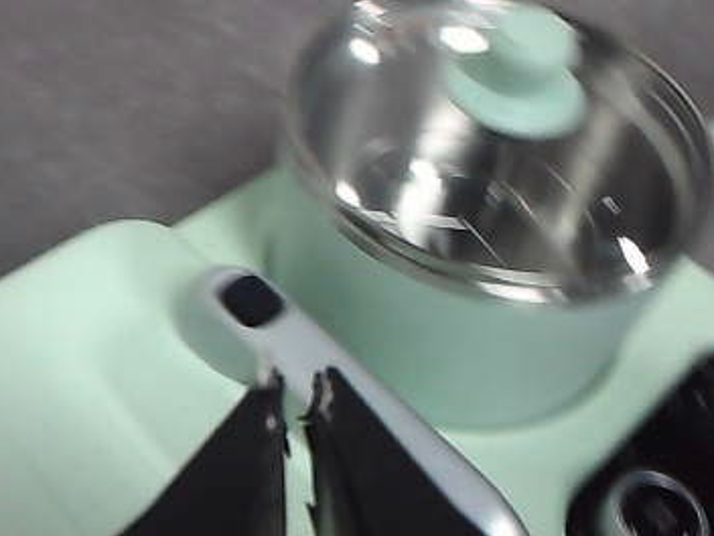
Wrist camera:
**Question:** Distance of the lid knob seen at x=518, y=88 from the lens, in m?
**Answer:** 0.312 metres.

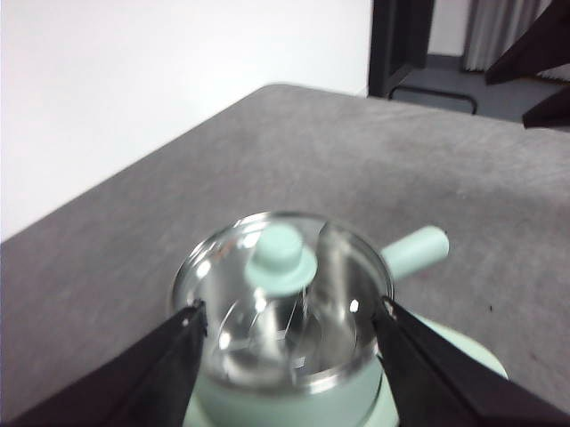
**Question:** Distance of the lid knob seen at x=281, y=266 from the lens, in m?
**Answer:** 0.264 metres.

